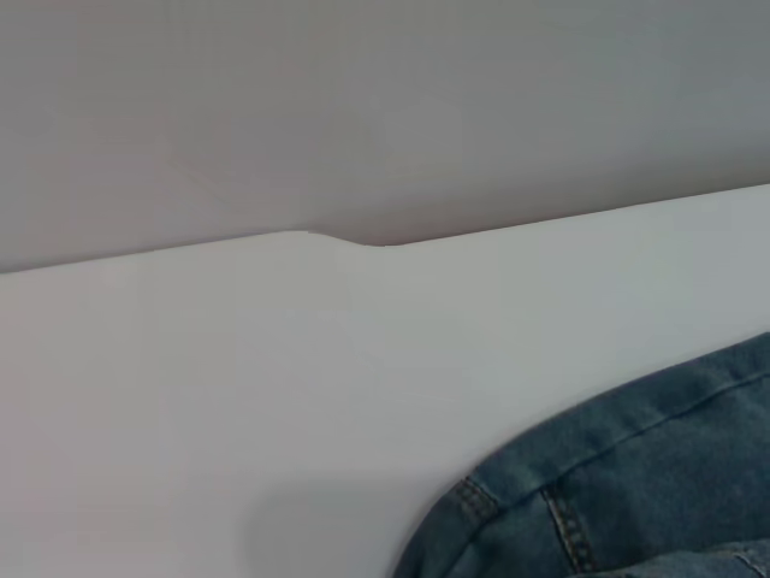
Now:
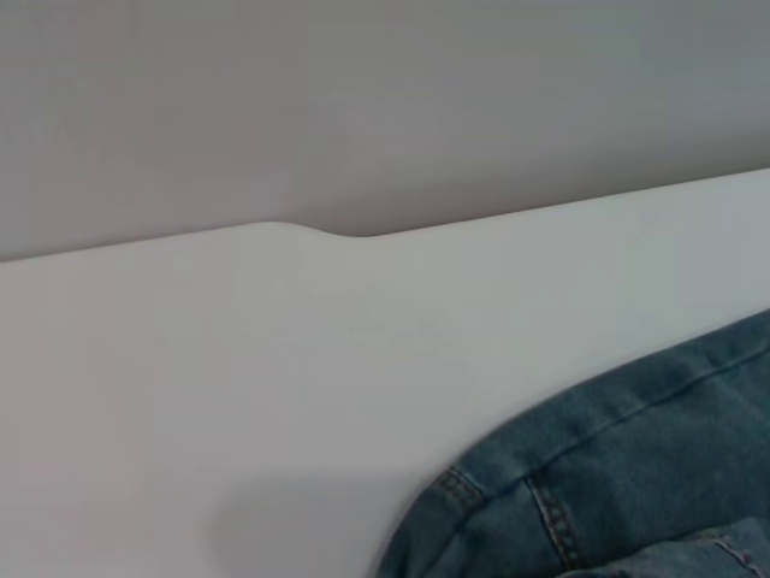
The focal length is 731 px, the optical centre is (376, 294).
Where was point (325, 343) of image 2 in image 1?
[345, 351]
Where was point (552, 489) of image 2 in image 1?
[568, 501]
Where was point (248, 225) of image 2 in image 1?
[272, 234]
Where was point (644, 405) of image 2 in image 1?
[664, 417]
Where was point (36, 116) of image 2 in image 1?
[68, 129]
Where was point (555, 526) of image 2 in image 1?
[570, 538]
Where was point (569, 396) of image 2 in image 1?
[587, 408]
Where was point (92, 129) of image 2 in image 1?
[121, 141]
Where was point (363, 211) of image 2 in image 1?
[386, 220]
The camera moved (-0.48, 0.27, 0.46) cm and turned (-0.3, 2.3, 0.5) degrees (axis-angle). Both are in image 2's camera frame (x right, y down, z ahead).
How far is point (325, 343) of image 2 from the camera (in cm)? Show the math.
Same point in image 1: (345, 351)
Lens distortion: small
With the camera's turn undone = (345, 351) rotated by (0.3, -2.3, -0.5) degrees = (316, 348)
Parallax in x = 316 - 325 = -9 px, too small to triangulate
Depth by eye ≈ 36.3 cm
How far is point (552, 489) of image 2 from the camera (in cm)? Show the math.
Same point in image 1: (568, 501)
Lens distortion: small
With the camera's turn undone = (568, 501) rotated by (0.3, -2.3, -0.5) degrees = (538, 493)
Parallax in x = 538 - 552 = -14 px
Pixels from centre = 538 - 376 = 162 px
Depth = (focal length × move right - pixels from centre × move ahead) / parallax = (731 × (-0.48) - 162 × 0.46) / (-14) = (-350.88 - 74.52) / (-14) = -425.4 / (-14) = 30.4 cm
